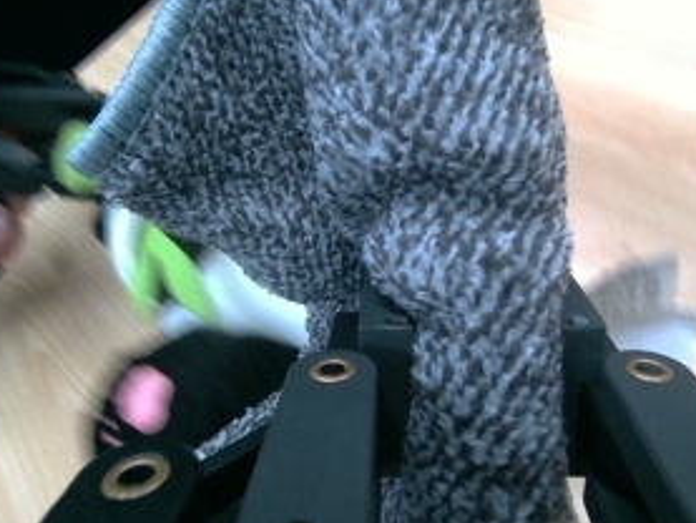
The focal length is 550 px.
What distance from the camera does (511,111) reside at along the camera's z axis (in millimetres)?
71

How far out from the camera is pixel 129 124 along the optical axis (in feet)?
0.318

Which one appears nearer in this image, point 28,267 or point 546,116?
point 546,116

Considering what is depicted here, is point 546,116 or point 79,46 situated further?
point 79,46

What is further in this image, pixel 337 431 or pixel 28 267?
pixel 28 267

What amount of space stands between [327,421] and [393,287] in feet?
0.075

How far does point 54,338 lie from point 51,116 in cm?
13.4

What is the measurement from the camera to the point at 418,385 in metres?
0.075

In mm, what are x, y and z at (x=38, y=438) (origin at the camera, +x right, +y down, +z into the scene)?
(-162, 94, 312)

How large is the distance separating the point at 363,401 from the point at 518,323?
2.2cm

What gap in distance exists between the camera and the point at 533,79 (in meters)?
0.072

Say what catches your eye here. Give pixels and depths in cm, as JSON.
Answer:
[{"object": "cloth", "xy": [435, 187], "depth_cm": 7.7}]

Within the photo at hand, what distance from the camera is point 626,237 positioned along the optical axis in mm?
224

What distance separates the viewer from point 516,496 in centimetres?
7.0

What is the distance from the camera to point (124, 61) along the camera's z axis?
19.77 inches

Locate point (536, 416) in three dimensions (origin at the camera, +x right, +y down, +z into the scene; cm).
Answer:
(2.4, 2.0, 6.8)

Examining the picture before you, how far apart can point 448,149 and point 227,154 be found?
0.046 metres

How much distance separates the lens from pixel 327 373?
2.97 inches
